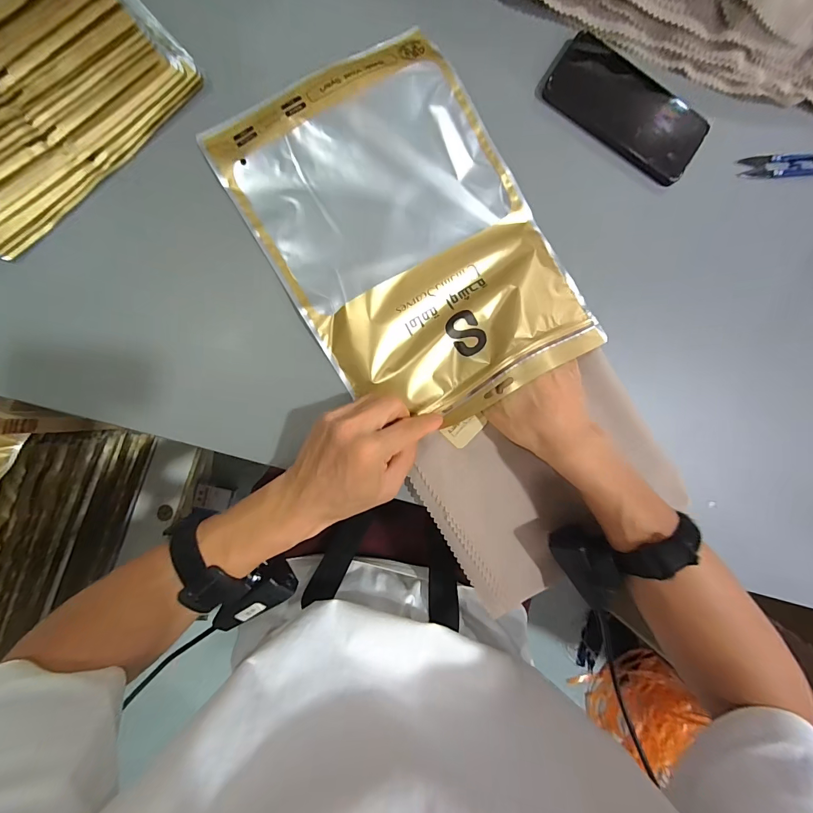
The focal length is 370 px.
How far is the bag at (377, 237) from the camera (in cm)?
34.0
